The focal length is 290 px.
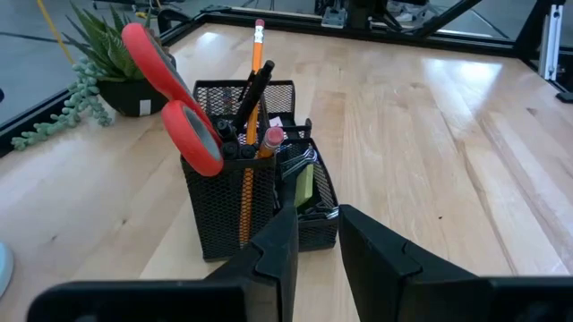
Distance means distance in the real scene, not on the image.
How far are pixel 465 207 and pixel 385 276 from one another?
0.27 m

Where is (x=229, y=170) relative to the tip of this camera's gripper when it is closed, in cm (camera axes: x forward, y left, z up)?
(5.8, 4.4, 1.5)

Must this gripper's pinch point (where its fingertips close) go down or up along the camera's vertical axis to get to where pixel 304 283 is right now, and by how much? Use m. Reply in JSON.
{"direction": "down", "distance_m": 0.070}

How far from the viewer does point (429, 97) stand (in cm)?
46.1

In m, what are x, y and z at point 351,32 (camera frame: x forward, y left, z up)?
(0.667, -0.145, 0.304)

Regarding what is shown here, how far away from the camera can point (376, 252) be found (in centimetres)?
7.0

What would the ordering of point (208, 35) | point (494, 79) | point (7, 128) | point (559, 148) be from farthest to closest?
point (208, 35), point (494, 79), point (559, 148), point (7, 128)

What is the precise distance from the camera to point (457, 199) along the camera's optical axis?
290 millimetres

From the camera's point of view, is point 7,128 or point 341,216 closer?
point 341,216

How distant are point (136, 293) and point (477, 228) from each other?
30.1 centimetres

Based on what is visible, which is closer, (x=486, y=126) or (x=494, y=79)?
(x=486, y=126)

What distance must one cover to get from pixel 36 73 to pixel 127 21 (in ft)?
9.01

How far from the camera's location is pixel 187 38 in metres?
0.61

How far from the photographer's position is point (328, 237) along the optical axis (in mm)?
228

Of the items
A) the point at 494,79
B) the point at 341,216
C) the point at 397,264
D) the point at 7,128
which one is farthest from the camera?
the point at 494,79

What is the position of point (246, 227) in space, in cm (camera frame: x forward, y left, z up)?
(20.5, 3.0, -4.5)

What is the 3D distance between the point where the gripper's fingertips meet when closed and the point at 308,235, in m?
0.12

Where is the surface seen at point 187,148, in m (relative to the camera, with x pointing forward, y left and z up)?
(0.124, 0.043, 0.006)

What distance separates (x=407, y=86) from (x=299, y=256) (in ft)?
1.26

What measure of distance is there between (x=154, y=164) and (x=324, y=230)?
19.5cm

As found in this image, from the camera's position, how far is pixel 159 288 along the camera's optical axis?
1.39 inches

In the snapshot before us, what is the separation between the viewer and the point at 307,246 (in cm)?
23.0

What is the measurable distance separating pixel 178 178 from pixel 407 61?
507 mm

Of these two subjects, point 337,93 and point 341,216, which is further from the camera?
point 337,93

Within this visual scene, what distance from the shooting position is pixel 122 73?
317mm

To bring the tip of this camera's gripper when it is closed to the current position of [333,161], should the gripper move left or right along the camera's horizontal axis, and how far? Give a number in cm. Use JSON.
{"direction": "right", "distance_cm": 4.0}

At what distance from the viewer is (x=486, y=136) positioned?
1.258 feet
